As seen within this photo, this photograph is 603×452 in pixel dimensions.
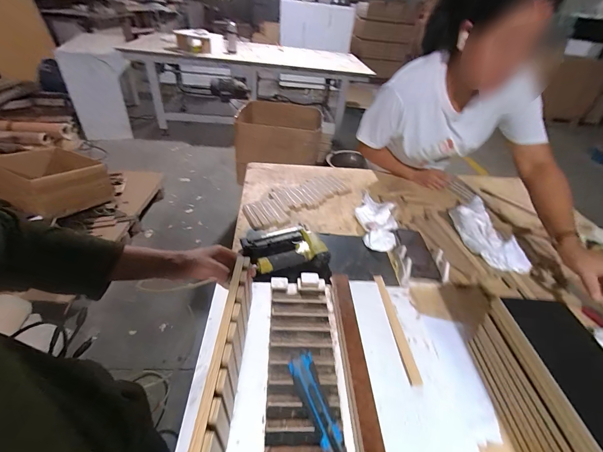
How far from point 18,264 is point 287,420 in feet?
1.310

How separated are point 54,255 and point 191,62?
2.603 metres

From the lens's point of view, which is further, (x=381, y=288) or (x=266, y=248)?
(x=266, y=248)

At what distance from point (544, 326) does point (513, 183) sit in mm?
807

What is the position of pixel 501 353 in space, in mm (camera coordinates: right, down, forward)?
(344, 219, 482)

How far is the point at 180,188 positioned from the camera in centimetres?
228.8

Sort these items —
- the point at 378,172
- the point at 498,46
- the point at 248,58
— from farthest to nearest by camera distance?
the point at 248,58 → the point at 378,172 → the point at 498,46

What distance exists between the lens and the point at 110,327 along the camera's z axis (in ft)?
4.303

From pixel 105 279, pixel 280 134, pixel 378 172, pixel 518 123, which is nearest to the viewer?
pixel 105 279

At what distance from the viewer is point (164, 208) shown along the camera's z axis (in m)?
2.048

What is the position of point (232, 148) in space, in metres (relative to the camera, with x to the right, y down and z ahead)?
(-0.655, -0.727, 2.647)

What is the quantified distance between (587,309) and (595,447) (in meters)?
0.439

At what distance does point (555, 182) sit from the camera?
27.52 inches

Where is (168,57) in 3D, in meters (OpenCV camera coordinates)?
(-1.109, -1.401, 2.338)

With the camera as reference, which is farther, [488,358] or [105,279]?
[488,358]

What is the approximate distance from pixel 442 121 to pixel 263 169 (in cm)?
61.2

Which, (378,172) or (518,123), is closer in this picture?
(518,123)

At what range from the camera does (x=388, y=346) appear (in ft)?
1.702

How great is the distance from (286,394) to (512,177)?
4.125 ft

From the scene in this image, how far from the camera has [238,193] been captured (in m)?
2.337

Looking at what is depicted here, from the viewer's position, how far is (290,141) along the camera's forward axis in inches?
60.87

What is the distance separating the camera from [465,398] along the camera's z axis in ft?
1.570

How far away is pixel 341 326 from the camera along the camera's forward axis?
530 millimetres
